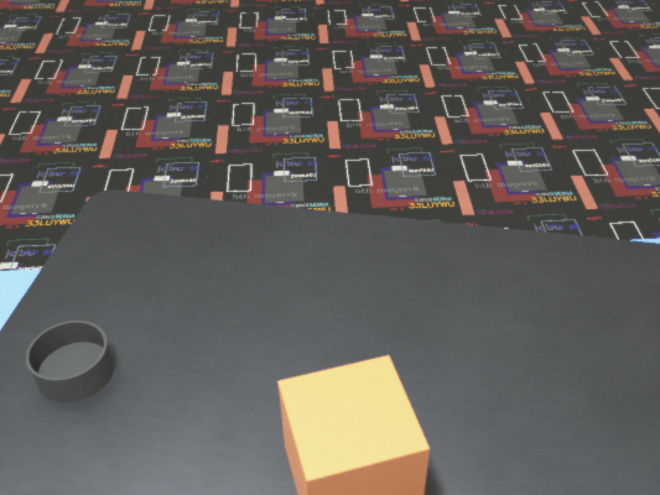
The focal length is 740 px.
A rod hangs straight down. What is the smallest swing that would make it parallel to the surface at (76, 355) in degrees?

90

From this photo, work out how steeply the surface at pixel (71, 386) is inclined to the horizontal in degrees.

90

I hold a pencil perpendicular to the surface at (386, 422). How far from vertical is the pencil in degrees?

0

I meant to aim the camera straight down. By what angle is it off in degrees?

48

